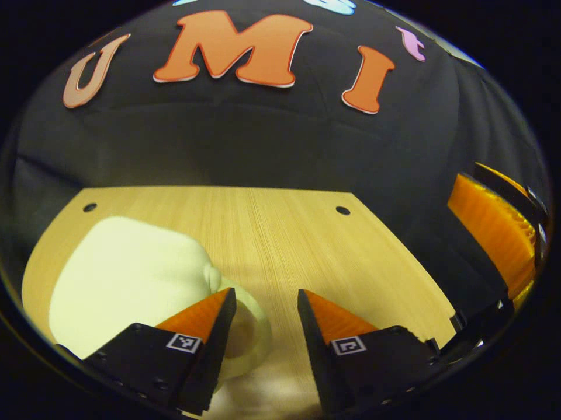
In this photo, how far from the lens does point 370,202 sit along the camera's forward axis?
75.4 centimetres

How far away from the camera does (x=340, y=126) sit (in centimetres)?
46.7

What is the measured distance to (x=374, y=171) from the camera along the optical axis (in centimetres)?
62.7

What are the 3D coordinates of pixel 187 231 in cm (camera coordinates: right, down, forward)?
(-20.2, 5.4, 36.3)

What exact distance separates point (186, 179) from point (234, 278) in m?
0.382

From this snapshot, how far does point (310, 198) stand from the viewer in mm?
579

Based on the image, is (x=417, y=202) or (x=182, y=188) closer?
(x=182, y=188)

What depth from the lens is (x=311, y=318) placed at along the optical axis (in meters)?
0.095

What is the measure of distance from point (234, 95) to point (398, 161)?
0.637 metres

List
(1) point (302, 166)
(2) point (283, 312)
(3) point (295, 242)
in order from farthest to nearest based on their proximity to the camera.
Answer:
(1) point (302, 166), (3) point (295, 242), (2) point (283, 312)

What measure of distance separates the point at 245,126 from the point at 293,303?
1.543 feet

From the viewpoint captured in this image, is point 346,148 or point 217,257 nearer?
point 217,257

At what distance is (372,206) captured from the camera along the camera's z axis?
76.2 centimetres

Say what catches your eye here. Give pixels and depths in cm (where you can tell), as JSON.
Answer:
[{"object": "wooden table", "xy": [282, 233], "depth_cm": 42.0}, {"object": "pale cream suitcase", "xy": [130, 279]}]

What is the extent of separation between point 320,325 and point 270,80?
20.11 inches

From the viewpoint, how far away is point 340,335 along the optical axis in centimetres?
7.2

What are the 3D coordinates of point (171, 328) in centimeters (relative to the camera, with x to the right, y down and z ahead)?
(-5.7, 7.2, 6.6)

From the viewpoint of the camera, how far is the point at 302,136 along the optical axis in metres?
0.487
